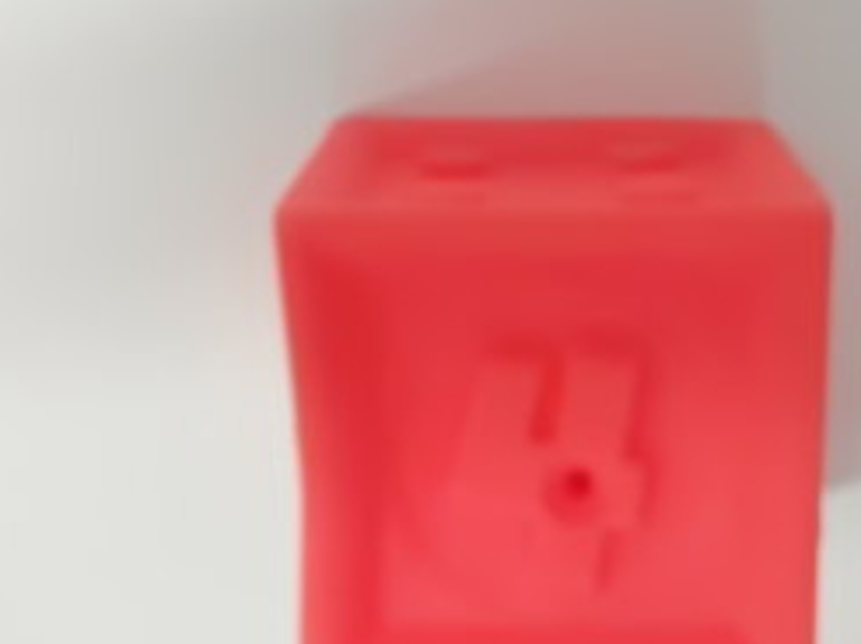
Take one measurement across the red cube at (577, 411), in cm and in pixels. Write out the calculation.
Physical span ≈ 5.3 cm
Opposite edges: (299, 411), (824, 411)
Span in pixels = 824 − 299 = 525 px
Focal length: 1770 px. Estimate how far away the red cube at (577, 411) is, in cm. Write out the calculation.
Depth = focal length × physical span / span in pixels = 1770 × 5.3 / 525 = 17.9 cm
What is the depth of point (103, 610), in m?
0.24
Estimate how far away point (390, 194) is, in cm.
18.0
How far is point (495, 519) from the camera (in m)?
0.18
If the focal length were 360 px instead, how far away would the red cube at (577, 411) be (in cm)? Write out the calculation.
Depth = focal length × physical span / span in pixels = 360 × 5.3 / 525 = 3.6 cm
